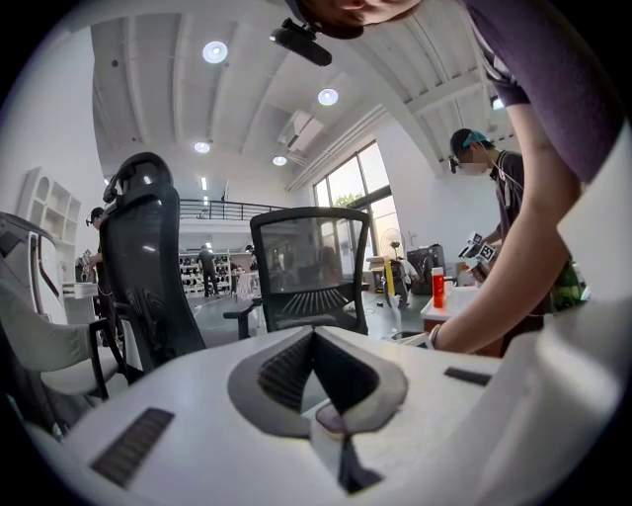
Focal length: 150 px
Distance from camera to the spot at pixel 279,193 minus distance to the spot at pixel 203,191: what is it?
around 1.66 metres
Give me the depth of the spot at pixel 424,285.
around 2.39 metres
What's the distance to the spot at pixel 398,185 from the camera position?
around 3.18 metres
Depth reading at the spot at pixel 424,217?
around 2.85 metres
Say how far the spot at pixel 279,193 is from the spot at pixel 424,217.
around 5.14 metres
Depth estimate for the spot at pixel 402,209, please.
around 3.22 metres
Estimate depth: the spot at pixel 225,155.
around 4.20 metres
